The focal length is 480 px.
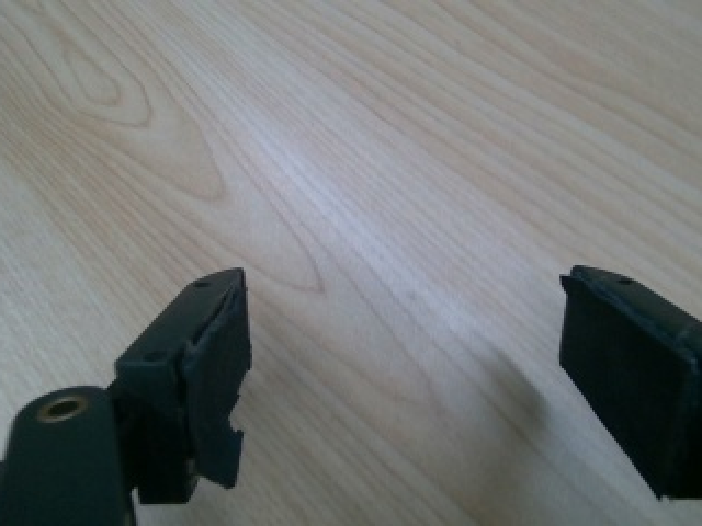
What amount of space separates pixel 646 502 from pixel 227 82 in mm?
165

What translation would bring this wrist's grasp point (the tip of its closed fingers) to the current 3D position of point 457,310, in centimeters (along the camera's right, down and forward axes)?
(1.6, 0.6, 1.3)

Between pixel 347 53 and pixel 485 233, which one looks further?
pixel 347 53

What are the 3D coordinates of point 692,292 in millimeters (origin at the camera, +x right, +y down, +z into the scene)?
(97, 8, 132)

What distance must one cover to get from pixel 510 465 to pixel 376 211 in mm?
74

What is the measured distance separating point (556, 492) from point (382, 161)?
9.9 centimetres

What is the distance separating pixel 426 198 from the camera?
0.141 meters

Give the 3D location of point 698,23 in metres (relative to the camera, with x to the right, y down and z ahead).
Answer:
(0.141, -0.097, 0.187)

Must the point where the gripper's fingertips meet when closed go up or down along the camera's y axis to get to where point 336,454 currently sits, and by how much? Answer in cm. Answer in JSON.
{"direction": "down", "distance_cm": 3.7}

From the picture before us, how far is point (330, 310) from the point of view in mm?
124

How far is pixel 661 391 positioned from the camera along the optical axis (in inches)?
2.63

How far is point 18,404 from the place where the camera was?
0.110 meters

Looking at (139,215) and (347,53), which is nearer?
(139,215)

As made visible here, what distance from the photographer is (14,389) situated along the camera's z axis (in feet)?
0.364

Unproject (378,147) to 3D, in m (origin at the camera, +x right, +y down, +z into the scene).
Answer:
(0.009, -0.036, 0.148)

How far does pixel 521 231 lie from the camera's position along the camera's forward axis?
0.451ft

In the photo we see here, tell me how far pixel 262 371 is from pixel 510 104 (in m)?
0.118

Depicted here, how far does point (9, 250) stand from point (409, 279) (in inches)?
4.12

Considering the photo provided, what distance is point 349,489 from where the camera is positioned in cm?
10.5

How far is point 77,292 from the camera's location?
12.2cm

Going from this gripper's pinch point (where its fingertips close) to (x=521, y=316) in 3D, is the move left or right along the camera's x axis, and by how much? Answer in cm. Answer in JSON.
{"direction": "right", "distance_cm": 3.3}

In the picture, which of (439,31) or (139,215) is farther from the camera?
(439,31)

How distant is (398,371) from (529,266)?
0.049 metres

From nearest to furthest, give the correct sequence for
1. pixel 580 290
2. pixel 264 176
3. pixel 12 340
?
pixel 580 290 → pixel 12 340 → pixel 264 176

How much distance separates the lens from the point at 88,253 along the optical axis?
12.7 cm

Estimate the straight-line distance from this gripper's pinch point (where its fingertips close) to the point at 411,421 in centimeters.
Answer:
3.1

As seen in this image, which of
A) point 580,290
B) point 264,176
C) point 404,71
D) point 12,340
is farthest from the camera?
point 404,71
